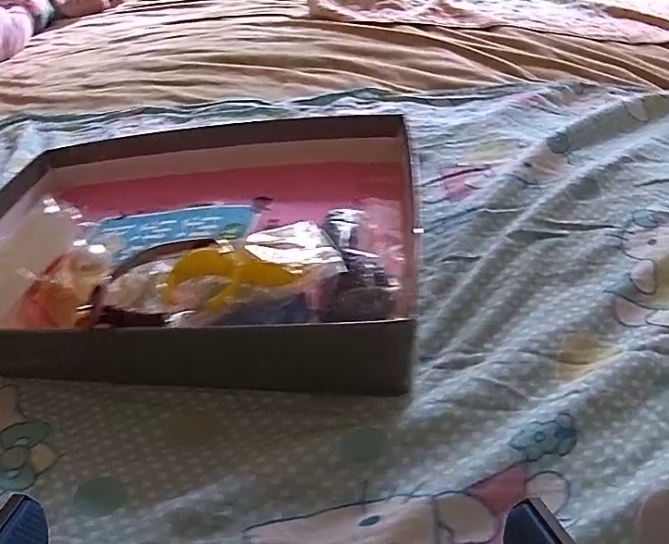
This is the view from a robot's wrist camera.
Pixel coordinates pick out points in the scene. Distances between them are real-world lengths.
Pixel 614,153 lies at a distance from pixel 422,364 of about 24.9 centimeters.
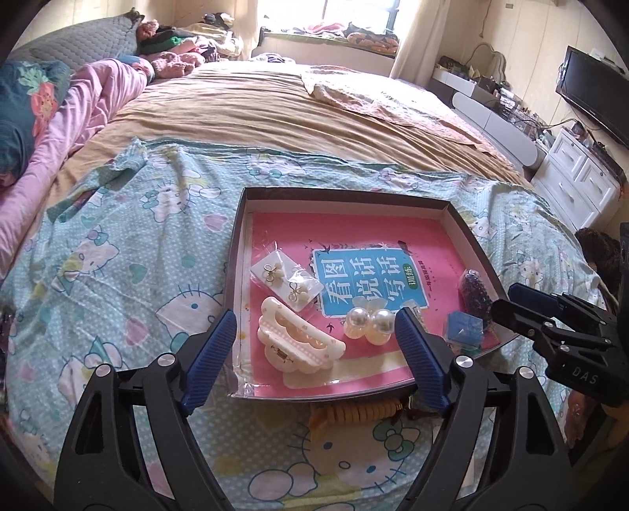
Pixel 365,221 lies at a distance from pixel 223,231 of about 18.1 centimeters.
